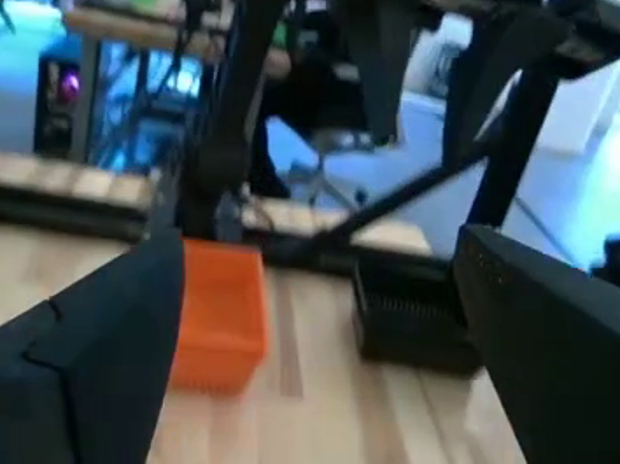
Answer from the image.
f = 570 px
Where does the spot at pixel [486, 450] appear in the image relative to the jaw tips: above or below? below
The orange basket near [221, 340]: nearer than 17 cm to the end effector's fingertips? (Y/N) N
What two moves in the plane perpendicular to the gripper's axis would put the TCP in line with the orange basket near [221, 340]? 5.1 cm to the left / 25.9 cm down
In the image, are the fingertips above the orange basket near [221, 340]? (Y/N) Y
